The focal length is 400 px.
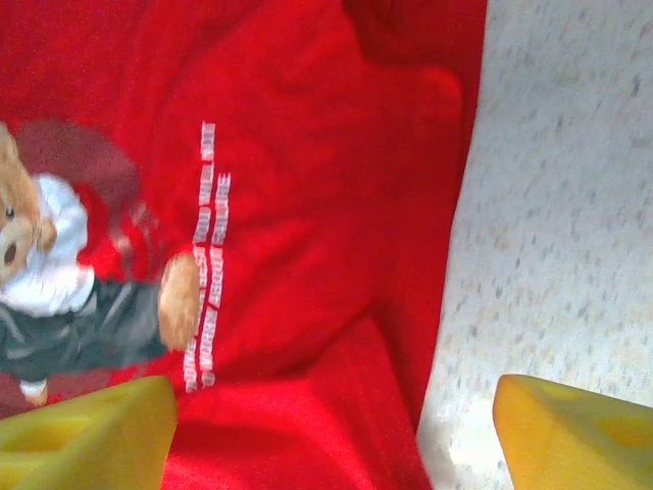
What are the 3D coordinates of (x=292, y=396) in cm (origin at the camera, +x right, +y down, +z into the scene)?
(-1.8, 7.3, 19.7)

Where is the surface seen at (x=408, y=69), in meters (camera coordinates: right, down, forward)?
(0.041, -0.091, 0.203)

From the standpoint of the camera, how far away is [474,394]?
199 mm

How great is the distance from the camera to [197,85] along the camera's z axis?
24.8cm

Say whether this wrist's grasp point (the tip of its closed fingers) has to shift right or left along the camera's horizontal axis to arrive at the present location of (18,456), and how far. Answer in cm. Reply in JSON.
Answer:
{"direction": "left", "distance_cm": 4.8}

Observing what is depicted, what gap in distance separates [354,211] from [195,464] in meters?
0.163

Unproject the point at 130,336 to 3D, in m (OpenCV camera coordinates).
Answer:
(-0.136, 0.060, 0.273)

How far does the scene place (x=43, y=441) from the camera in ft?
0.236

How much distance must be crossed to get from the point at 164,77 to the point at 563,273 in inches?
10.18

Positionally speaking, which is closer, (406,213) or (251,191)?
(406,213)

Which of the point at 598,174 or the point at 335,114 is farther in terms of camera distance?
the point at 335,114

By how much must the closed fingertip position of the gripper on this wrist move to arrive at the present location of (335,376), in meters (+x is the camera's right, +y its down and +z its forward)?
(0.002, 0.027, 0.099)

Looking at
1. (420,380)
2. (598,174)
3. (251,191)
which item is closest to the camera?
(598,174)

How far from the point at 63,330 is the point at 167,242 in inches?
4.67

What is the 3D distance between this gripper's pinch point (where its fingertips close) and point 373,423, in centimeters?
10.7

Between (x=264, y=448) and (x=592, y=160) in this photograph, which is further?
(x=264, y=448)

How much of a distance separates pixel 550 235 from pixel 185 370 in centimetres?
22.6

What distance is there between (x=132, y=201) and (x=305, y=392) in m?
0.175

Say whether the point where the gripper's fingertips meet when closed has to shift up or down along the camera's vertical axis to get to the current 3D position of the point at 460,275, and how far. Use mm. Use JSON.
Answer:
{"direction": "up", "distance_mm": 22}

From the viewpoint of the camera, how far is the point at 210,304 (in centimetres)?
25.0

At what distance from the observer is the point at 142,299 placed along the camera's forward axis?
0.879ft

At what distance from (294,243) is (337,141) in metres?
0.061

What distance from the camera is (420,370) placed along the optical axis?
0.204 metres

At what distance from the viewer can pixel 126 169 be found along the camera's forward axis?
27.0 cm

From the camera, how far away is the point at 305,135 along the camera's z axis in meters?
0.225

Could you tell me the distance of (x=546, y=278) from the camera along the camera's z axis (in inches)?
7.39

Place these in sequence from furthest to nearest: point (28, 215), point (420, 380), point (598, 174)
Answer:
point (28, 215) → point (420, 380) → point (598, 174)
